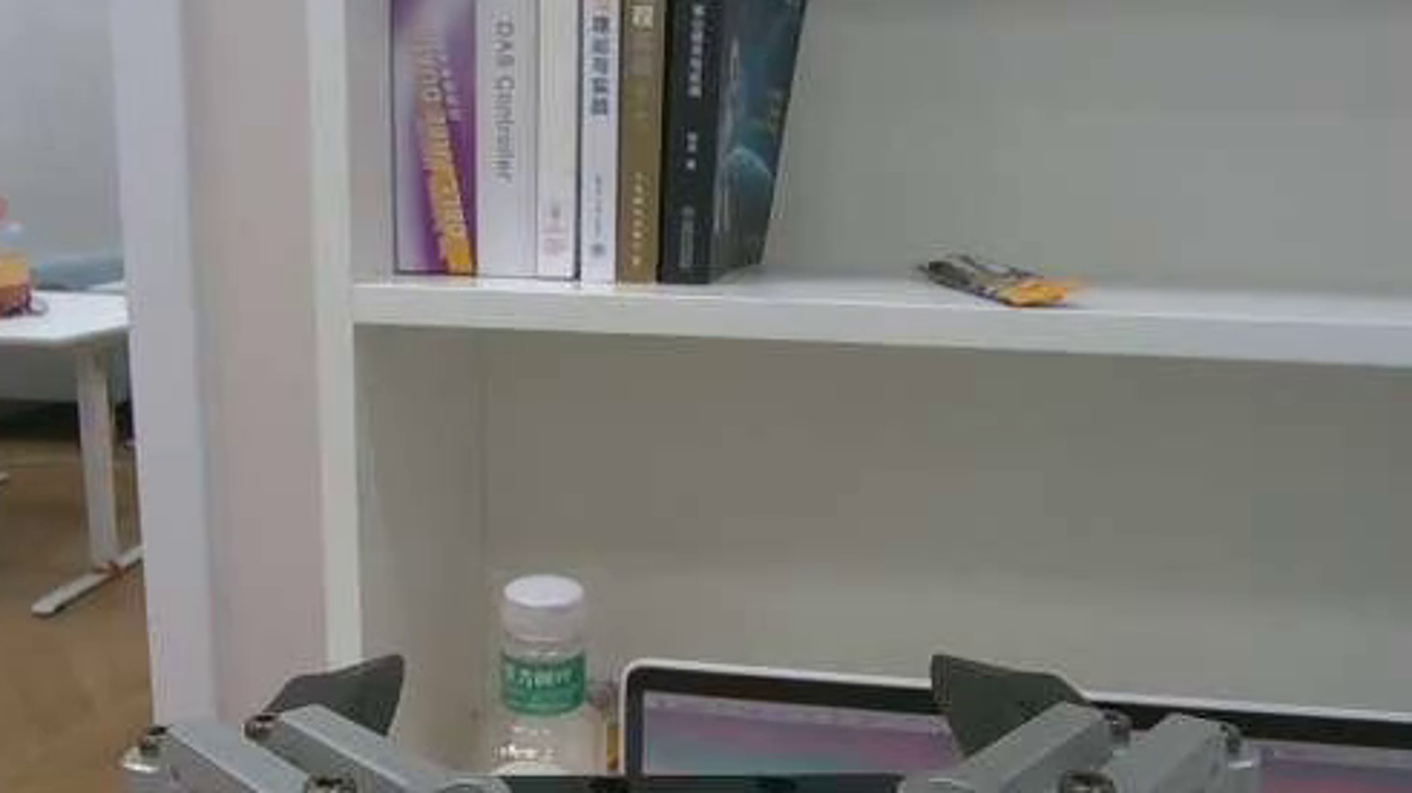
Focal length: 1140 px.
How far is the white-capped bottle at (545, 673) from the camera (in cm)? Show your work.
Real size ≈ 4.1 cm
Endpoints: (498, 672), (584, 675)
Size in the image = √((584 - 498)² + (675 - 672)²) = 86 px
Depth = focal length · real size / size in the image = 1140 · 4.1 / 86 = 54.3 cm
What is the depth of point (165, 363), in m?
0.808
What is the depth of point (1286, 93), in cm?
66.0
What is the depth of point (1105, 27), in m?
0.668
